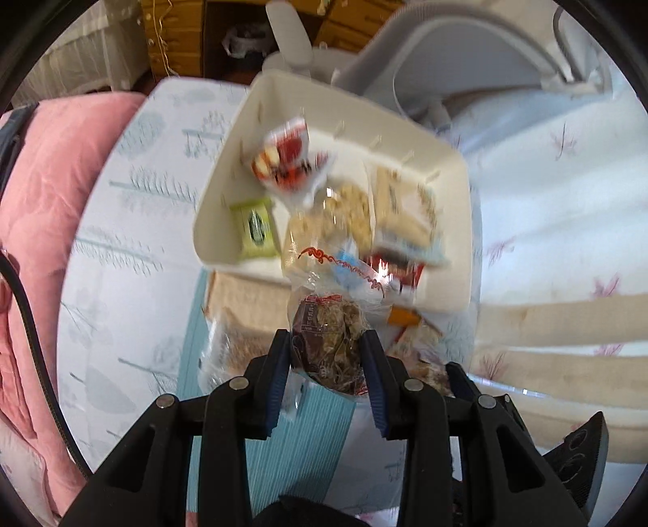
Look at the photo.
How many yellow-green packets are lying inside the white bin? There is one yellow-green packet in the bin.
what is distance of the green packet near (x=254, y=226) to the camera 27.8 centimeters
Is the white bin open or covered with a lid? The white bin is open, with no lid on it.
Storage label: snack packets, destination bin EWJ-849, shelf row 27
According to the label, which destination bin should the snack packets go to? Bin EWJ-849
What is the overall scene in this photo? A black two-fingered gripper is working over a table covered with a pale, plant-patterned cloth. Ahead of it is a pale bin holding several packaged snacks, with more packages lying nearby. Pink bedding is on the left, and a sheer curtain hangs on the right.
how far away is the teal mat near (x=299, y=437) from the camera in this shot 28.3 centimeters
